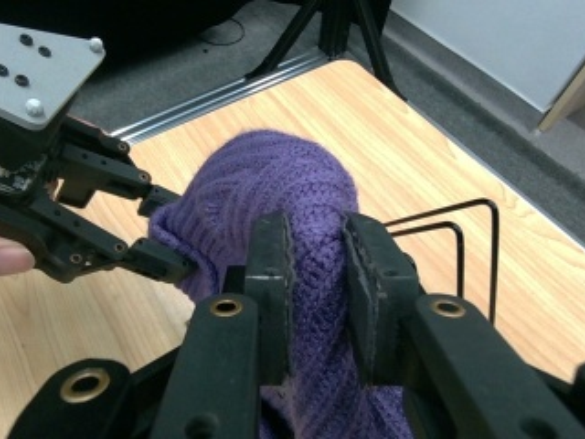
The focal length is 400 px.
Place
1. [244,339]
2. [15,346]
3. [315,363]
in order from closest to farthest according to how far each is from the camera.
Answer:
[244,339] → [315,363] → [15,346]

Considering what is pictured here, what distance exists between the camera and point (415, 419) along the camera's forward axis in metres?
0.067

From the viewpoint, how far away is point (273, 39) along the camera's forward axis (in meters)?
1.569

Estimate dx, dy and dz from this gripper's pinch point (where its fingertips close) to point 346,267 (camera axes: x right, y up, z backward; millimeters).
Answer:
(7, -5, 17)

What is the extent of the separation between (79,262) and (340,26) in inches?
56.17

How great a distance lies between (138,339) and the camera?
0.332m

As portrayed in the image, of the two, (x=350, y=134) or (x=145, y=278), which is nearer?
(x=145, y=278)

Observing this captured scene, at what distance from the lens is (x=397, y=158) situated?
1.488ft

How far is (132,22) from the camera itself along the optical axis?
124.8cm

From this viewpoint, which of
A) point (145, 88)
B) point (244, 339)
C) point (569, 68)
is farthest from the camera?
point (145, 88)

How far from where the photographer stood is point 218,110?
1.588ft

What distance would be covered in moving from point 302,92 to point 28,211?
392 millimetres

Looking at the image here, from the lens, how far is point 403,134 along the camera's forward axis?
1.557 ft

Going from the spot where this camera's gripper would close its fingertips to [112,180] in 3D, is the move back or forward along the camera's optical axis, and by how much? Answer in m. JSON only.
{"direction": "forward", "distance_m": 0.116}

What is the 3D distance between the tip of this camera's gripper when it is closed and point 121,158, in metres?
0.169

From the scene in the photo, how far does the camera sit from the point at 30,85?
0.494 ft

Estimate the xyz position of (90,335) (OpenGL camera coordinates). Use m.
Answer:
(-0.171, -0.099, -0.331)

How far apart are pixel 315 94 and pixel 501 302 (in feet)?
1.047

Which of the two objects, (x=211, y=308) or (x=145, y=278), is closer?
(x=211, y=308)

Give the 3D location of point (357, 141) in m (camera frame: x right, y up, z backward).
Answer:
(0.075, 0.091, -0.465)

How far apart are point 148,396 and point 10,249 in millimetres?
149

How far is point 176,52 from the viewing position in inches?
58.72

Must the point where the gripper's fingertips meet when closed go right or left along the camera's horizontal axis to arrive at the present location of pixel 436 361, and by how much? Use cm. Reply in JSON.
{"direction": "right", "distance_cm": 1.6}

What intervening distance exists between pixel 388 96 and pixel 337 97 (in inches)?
2.61

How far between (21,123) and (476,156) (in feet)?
4.348

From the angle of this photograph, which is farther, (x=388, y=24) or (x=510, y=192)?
(x=388, y=24)

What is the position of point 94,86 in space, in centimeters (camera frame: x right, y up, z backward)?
(-69.4, 46.4, -136.4)
